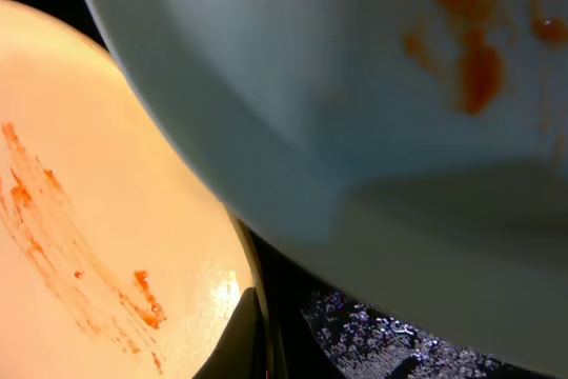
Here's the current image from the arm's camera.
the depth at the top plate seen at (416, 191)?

2.9 inches

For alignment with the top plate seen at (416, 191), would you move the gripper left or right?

right

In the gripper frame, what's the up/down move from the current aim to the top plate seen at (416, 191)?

up 1.6 inches

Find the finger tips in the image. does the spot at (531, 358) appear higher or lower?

lower

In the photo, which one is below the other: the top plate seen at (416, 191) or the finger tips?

the finger tips

